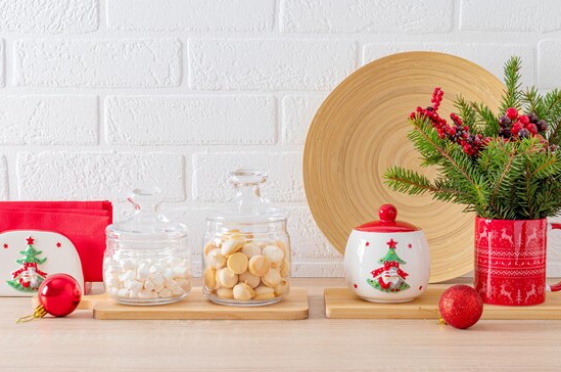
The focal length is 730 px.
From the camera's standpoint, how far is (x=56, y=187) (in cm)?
136

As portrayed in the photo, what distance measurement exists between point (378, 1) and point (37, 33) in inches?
24.6

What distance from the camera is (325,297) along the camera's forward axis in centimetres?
113

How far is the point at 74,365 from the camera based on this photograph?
0.85 m

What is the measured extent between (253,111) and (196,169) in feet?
0.49

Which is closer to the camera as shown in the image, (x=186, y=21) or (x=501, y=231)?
(x=501, y=231)

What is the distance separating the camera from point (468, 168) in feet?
3.46

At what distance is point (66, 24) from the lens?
4.41ft

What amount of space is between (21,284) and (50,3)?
0.52m

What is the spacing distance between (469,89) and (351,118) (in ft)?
0.70

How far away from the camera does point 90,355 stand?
0.89 m

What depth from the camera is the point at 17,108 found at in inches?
53.4

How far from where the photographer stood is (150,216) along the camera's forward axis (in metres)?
1.15

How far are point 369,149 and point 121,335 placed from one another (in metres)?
0.57

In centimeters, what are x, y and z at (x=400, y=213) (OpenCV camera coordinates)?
(22, 5, 132)

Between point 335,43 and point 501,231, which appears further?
point 335,43

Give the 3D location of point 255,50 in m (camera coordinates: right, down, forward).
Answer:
(-0.04, -0.25, 1.34)

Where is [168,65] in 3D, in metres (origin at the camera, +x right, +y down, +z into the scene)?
(-0.20, -0.22, 1.34)

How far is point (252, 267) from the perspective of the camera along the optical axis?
1060 mm

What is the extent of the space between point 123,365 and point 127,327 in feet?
0.54

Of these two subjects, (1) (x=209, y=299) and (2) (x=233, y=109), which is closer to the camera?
(1) (x=209, y=299)
